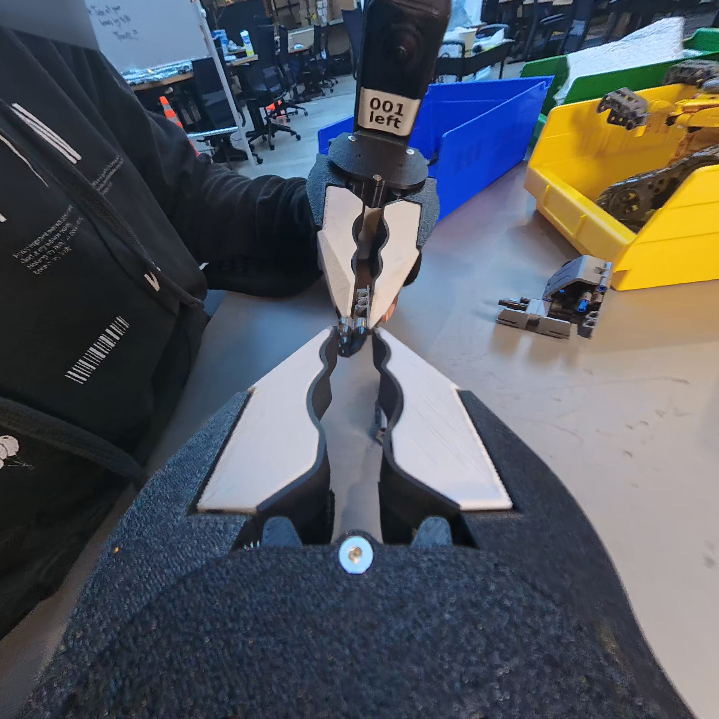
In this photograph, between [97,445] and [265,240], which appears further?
[265,240]

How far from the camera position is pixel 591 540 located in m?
0.06

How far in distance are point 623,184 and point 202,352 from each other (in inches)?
17.74

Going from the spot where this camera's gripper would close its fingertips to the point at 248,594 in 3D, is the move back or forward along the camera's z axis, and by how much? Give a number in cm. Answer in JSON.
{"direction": "back", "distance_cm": 10.6}

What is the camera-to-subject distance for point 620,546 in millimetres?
151

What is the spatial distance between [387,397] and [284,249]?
30.6 centimetres

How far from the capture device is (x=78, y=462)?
0.17 meters

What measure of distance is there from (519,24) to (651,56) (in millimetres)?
5796

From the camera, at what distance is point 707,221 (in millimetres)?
215

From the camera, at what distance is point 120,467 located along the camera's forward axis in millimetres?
184

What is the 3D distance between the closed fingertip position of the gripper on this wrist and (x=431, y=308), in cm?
16.4

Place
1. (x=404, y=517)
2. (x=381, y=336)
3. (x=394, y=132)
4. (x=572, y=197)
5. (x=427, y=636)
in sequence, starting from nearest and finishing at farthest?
1. (x=427, y=636)
2. (x=404, y=517)
3. (x=381, y=336)
4. (x=394, y=132)
5. (x=572, y=197)

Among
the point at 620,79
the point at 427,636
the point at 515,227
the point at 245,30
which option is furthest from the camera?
the point at 245,30

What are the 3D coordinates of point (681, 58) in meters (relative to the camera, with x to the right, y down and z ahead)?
(0.420, -0.393, 0.394)

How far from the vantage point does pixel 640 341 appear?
231 mm

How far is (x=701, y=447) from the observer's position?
17.6 centimetres

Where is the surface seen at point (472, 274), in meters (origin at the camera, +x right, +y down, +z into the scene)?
(0.120, -0.091, 0.322)

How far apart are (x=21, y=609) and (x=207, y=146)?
4.04 metres

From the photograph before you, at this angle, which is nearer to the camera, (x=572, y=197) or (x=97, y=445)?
(x=97, y=445)

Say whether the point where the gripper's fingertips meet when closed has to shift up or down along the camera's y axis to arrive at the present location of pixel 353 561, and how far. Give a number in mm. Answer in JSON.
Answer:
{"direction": "down", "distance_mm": 49}

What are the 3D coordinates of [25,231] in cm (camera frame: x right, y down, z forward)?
(-17.7, -6.8, 16.0)

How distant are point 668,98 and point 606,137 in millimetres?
59

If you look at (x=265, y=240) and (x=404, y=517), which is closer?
(x=404, y=517)

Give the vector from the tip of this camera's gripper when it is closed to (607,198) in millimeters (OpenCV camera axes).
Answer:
(261, -156, 166)

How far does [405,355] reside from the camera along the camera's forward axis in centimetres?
11.3

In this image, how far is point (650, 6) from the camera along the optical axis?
7.087 ft

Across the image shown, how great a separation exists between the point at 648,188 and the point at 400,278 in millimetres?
306
